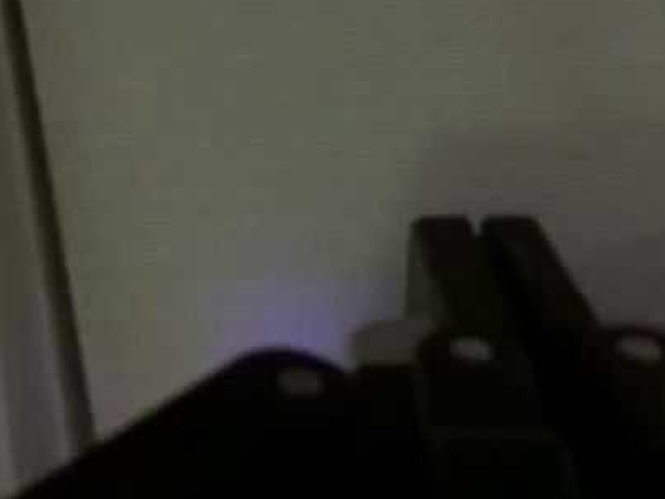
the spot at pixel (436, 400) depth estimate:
12.4 centimeters.
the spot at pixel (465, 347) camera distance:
13.5 centimeters.
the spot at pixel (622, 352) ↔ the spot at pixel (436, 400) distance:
2.5 centimeters.
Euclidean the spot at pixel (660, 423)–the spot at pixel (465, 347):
2.3 centimeters.
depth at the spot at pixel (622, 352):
13.6 centimeters.
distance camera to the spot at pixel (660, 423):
12.1 centimeters.
